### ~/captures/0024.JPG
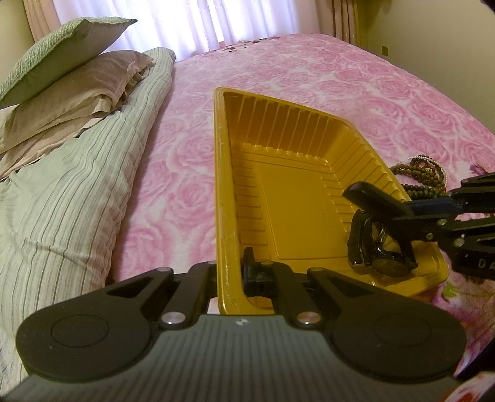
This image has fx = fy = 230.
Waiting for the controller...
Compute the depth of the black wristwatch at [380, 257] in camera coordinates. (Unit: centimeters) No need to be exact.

17

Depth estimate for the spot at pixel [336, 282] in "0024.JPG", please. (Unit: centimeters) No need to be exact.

8

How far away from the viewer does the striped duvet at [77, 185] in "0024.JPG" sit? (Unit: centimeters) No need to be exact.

26

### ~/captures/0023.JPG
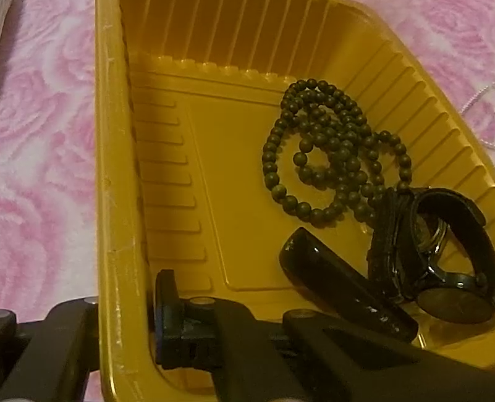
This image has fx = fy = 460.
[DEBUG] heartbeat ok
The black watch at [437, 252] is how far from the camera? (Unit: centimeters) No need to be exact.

21

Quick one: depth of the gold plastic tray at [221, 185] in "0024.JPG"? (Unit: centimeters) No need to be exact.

15

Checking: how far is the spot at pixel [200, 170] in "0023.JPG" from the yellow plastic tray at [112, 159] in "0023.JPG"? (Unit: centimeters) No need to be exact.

10

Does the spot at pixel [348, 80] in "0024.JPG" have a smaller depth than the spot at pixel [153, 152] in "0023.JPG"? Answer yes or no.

No

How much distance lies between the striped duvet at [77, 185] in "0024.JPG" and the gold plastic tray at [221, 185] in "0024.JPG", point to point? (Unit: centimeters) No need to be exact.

24

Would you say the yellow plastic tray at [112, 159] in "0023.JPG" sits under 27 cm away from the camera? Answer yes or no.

Yes

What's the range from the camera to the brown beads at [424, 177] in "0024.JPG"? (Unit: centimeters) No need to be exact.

26

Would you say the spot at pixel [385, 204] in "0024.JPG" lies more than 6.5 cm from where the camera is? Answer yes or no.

Yes

